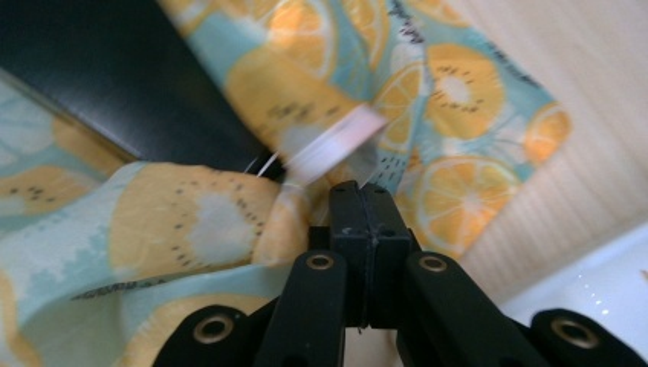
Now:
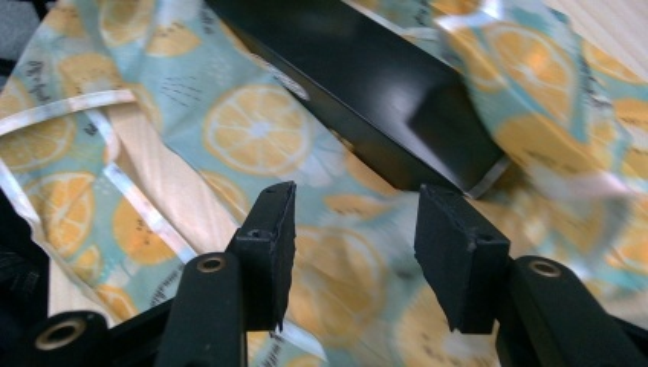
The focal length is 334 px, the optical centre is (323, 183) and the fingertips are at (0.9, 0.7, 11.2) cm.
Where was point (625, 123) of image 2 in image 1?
[439, 72]
